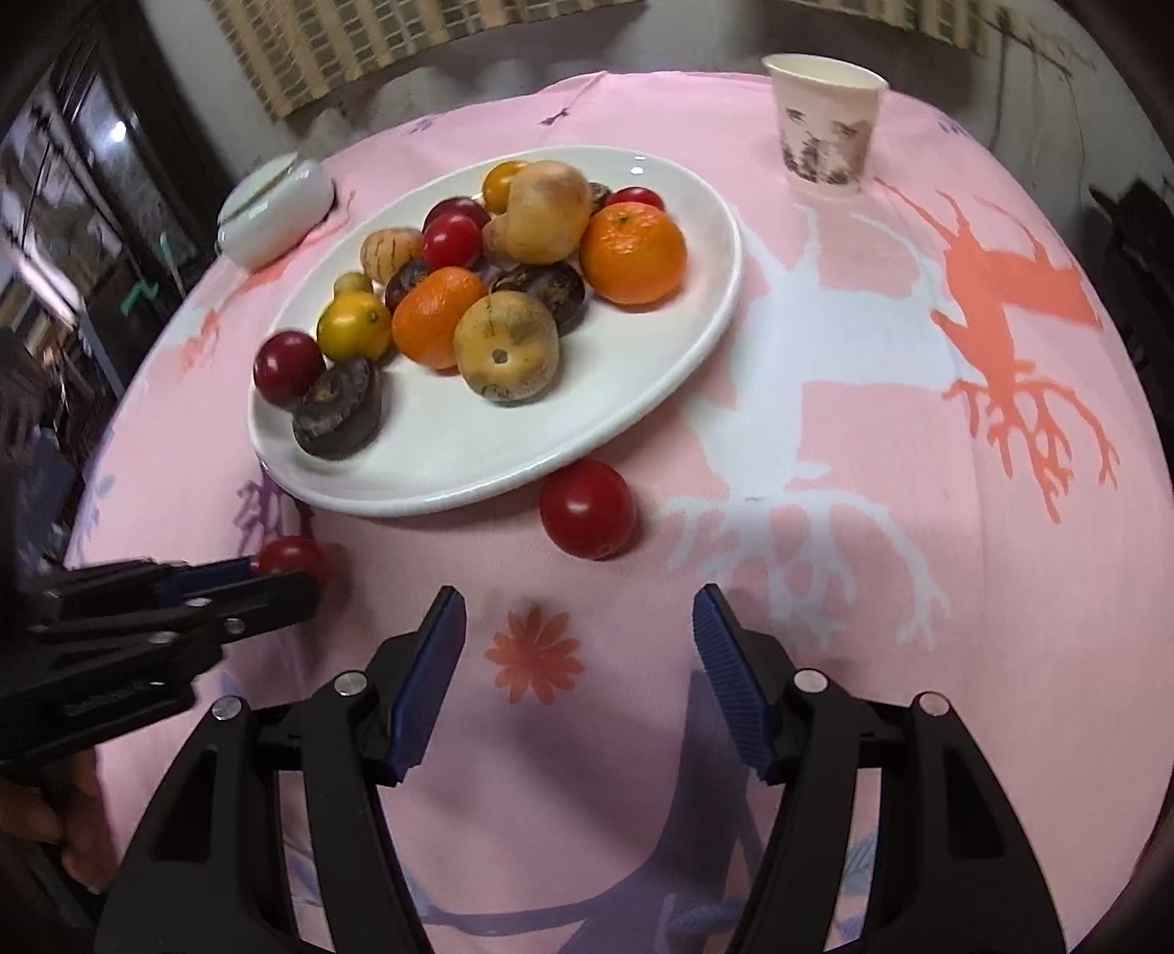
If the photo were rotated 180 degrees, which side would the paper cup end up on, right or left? left
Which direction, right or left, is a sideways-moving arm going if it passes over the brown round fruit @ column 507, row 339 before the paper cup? right
